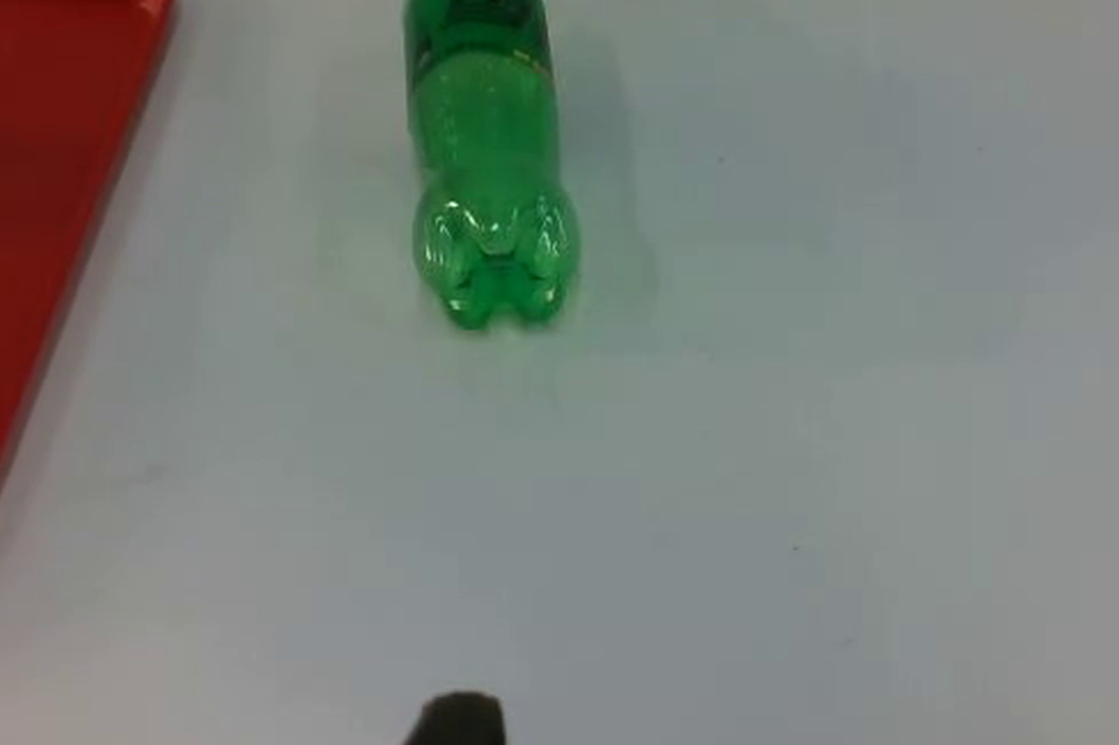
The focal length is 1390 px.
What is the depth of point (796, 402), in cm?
49.8
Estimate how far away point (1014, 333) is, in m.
0.516
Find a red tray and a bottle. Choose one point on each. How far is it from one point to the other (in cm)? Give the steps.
Red tray: pixel (1, 40), depth ≈ 65.1 cm
Bottle: pixel (494, 216), depth ≈ 49.9 cm
Difference across the image ≈ 25.6 cm
Depth difference = 65.1 − 49.9 = 15.2 cm
Distance = √(difference across the image² + depth difference²) = √(25.6² + 15.2²) = 29.8 cm
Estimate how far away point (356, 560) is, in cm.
46.1
